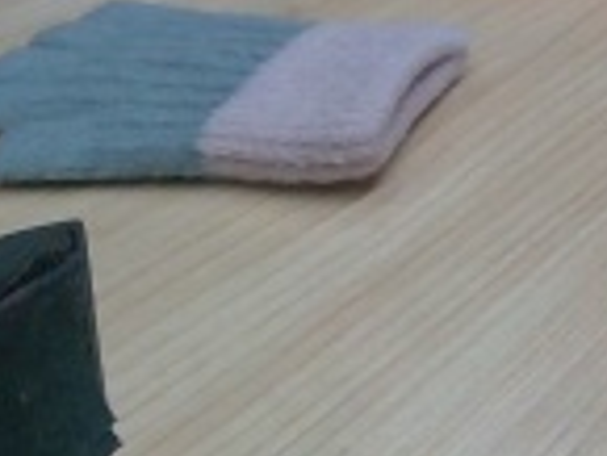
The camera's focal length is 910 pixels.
Prompt: Quick one: depth of point (261, 366)? A rough figure will do.
Response: ~19 cm

Prompt: Please report the distance between the lens and point (542, 173). A rough figure will do.
Response: ~24 cm

Prompt: What's the difference between how far point (466, 18) is and how far point (512, 119) is from the camera? A rough figure will do.
Response: ~6 cm

Prompt: How do point (395, 244) and point (43, 290) compare, which is closer to the camera?
Response: point (43, 290)

Prompt: What's the range from the camera to point (521, 366)? A rough figure will do.
Response: ~18 cm

Prompt: dist point (466, 18) to point (395, 244)? A rough figure will do.
Response: ~14 cm

